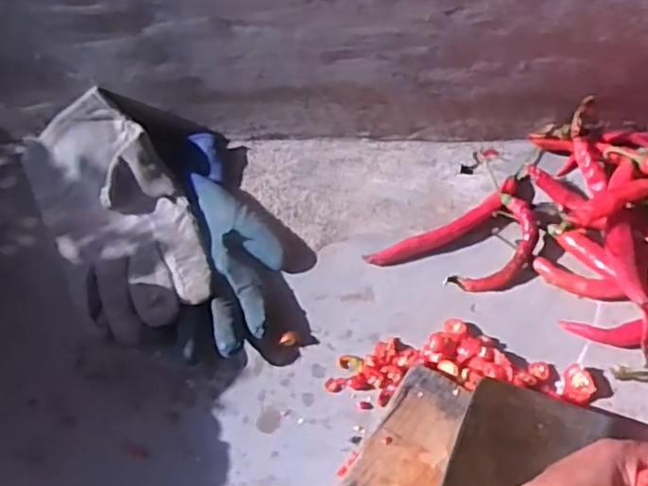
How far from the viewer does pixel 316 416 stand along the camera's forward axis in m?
0.531

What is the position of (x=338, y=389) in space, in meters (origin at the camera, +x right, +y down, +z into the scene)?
(0.014, 0.122, 0.533)

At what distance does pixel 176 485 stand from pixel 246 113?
0.333 metres

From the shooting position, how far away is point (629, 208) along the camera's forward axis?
52.7 centimetres

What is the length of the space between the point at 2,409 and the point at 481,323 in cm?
41.2

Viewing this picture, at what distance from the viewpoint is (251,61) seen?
22.76 inches

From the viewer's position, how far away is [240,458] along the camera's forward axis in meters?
0.524

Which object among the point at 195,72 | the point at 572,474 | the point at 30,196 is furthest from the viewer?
the point at 30,196

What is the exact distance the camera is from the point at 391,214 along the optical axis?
23.98 inches

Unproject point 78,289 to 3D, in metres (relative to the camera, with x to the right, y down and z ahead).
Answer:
(-0.215, 0.045, 0.614)

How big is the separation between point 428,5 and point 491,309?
0.243m

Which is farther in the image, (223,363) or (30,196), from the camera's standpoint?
(30,196)

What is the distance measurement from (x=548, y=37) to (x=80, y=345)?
457mm

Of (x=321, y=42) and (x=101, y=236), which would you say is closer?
(x=321, y=42)

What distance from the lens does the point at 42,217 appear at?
0.652m

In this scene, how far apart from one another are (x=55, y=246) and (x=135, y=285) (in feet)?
0.312

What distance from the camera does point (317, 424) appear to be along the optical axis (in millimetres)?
527

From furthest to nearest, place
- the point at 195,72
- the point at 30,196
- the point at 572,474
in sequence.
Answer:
the point at 30,196 > the point at 195,72 > the point at 572,474

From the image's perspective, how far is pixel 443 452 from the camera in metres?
0.474

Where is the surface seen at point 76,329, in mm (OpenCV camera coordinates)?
(-215, 81, 604)

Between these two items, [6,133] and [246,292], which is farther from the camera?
[6,133]

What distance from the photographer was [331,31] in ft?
1.783

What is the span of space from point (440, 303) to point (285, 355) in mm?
139
